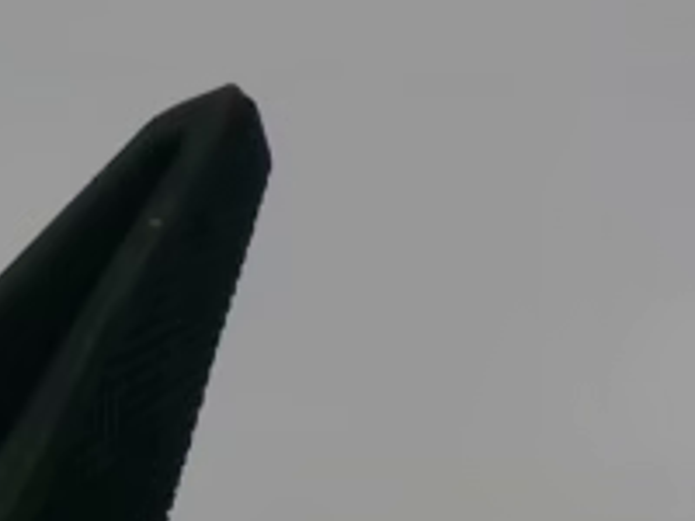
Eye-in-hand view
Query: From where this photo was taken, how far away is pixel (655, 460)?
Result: 0.248 m
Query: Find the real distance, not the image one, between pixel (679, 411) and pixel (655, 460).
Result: 0.015 m
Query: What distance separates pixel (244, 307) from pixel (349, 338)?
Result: 0.027 m
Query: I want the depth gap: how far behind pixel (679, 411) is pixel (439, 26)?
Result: 0.105 m
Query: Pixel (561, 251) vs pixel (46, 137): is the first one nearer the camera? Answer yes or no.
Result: yes
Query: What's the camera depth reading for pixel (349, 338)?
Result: 0.280 m
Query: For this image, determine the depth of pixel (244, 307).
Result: 0.289 m
